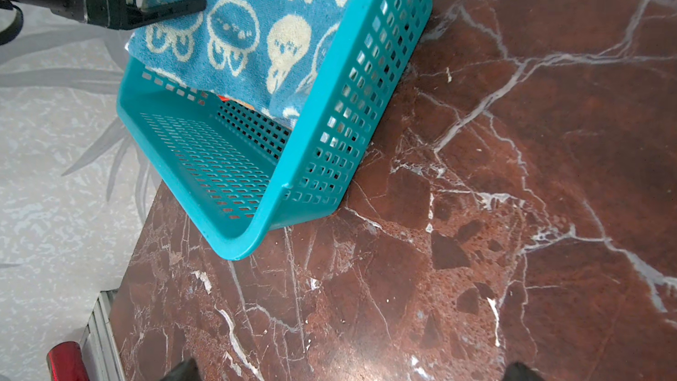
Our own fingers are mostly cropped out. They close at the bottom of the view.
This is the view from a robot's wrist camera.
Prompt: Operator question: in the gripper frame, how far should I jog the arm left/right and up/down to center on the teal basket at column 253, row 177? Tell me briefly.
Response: It's 9.1 centimetres to the left and 3.5 centimetres down.

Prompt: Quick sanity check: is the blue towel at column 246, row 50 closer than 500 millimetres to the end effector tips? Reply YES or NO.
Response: YES

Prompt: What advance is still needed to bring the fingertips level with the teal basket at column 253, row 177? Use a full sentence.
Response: For the fingertips to be even with the teal basket at column 253, row 177, the arm must advance 22.7 centimetres.

